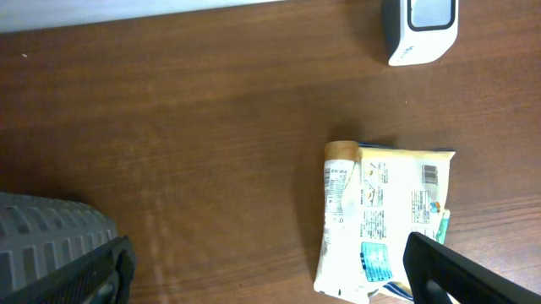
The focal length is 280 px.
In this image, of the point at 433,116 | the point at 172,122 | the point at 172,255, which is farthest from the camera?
the point at 433,116

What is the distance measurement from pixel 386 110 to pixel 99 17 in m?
0.475

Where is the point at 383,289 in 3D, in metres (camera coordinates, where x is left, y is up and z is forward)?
(-0.153, -0.188, 0.375)

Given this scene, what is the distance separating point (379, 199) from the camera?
364mm

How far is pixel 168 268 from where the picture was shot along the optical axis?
382mm

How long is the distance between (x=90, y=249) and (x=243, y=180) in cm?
20.3

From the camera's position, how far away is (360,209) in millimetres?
363

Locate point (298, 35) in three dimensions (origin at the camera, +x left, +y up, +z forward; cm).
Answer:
(-4.4, 19.2, 44.9)

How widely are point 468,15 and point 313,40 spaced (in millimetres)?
286

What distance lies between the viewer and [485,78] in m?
0.462

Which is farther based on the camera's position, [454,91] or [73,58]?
[454,91]

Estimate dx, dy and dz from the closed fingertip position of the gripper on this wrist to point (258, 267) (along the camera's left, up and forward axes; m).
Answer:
(0.019, -0.130, 0.296)

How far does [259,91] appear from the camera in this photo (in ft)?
1.413

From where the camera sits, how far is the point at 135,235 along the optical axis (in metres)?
0.386

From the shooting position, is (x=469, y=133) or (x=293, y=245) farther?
(x=469, y=133)

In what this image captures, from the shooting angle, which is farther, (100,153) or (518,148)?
(518,148)

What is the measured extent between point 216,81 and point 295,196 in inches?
8.45

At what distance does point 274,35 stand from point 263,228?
305 millimetres

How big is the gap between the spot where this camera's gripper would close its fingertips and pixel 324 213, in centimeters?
28.8

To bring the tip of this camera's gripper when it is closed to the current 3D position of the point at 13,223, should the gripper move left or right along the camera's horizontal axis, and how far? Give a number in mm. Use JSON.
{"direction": "left", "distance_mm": 201}

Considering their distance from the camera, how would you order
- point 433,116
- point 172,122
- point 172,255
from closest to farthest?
1. point 172,255
2. point 172,122
3. point 433,116

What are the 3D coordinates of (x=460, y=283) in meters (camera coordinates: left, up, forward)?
(-0.048, -0.033, 0.069)

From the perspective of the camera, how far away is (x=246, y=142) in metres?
0.417

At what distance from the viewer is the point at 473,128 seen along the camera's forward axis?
17.61 inches

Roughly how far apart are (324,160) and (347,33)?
0.717ft

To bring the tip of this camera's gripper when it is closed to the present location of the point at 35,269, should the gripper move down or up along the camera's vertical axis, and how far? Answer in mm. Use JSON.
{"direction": "down", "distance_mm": 57}

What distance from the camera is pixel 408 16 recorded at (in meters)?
0.387
